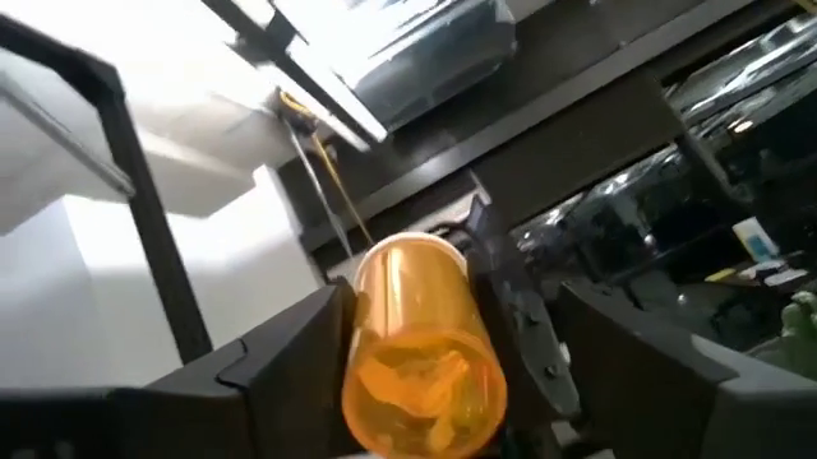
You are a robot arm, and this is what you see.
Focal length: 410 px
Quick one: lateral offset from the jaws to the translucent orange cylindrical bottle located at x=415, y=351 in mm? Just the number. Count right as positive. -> -11
